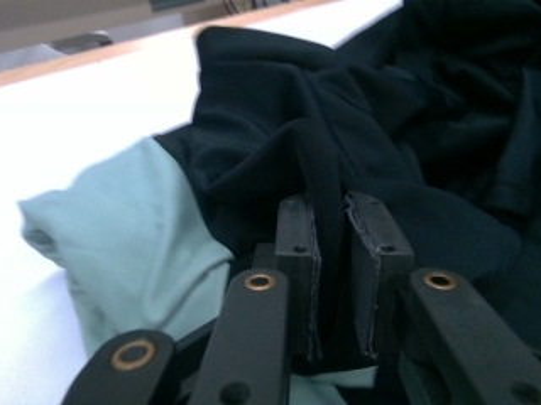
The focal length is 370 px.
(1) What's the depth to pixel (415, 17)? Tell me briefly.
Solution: The range from the camera to pixel (415, 17) is 18.4 cm.
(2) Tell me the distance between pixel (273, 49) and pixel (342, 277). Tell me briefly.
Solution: The segment joining pixel (273, 49) and pixel (342, 277) has a length of 9.5 cm.
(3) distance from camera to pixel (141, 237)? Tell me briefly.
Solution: Seen from the camera, pixel (141, 237) lies at a depth of 11.7 cm.
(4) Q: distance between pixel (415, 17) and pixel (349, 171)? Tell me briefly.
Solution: The Euclidean distance from pixel (415, 17) to pixel (349, 171) measures 12.6 cm.
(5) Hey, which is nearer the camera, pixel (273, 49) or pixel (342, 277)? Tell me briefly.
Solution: In the comparison between pixel (273, 49) and pixel (342, 277), the closer to the camera is pixel (342, 277).
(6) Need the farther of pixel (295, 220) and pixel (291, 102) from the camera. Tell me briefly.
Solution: Of pixel (295, 220) and pixel (291, 102), the one farther from the camera is pixel (291, 102).
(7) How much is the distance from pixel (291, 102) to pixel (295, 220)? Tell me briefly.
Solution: As the crow flies, pixel (291, 102) to pixel (295, 220) is 5.3 cm.
